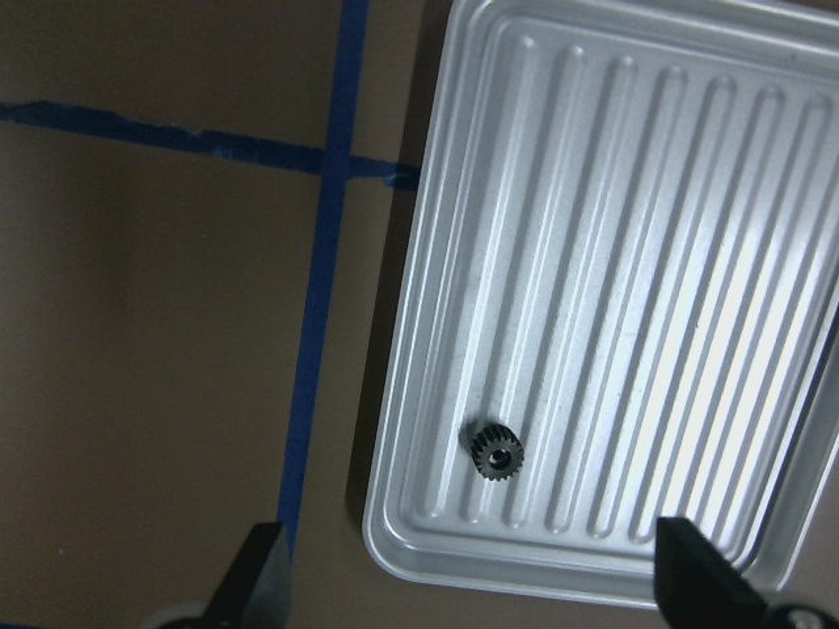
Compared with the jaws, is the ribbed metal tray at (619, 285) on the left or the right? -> Right
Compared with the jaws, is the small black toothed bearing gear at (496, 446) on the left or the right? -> Right
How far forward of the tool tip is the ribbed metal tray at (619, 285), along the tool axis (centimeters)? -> ~9.7 cm
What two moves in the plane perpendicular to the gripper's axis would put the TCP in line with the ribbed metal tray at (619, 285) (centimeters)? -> 6.8 cm right, then 5.9 cm up
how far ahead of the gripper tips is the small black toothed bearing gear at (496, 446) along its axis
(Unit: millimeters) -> ~92 mm
